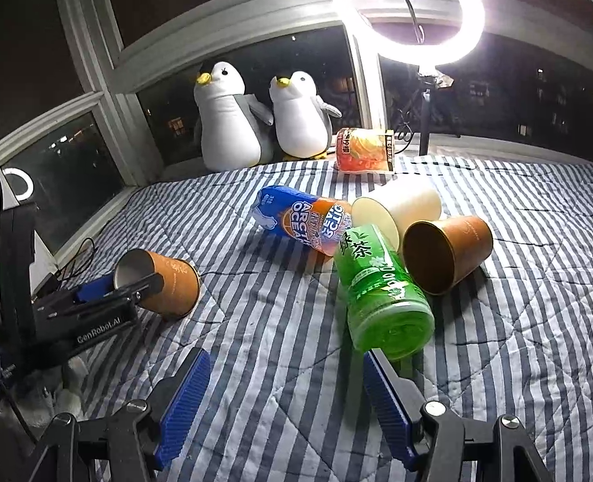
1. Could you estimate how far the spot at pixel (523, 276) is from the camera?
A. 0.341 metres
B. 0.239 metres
B
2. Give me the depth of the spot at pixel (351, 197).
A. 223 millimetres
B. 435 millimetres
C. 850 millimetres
B
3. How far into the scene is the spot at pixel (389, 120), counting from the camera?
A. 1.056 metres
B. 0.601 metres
B
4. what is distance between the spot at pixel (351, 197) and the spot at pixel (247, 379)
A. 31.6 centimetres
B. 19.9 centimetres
A
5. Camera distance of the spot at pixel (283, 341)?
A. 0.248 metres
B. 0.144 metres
A
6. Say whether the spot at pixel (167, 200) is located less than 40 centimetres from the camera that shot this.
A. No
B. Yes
A
